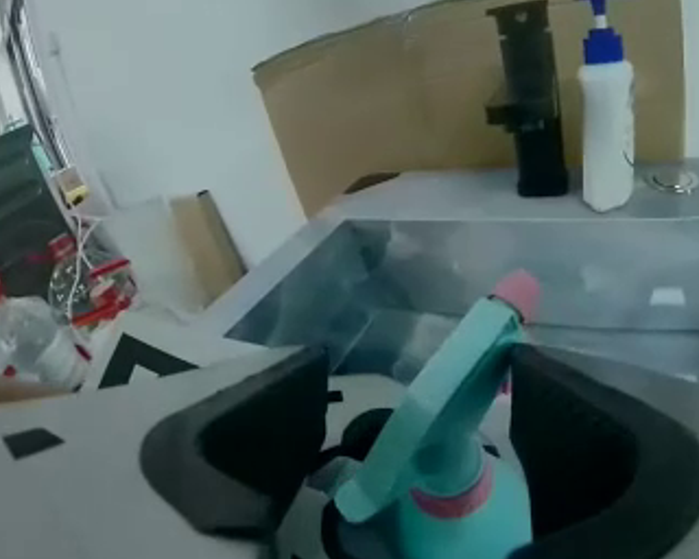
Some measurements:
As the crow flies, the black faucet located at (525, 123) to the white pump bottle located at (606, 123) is 4 in.
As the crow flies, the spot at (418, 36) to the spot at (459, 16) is 2 in.
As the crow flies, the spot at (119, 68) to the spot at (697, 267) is 51 in.
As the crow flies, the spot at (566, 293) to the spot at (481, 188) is 5 in.
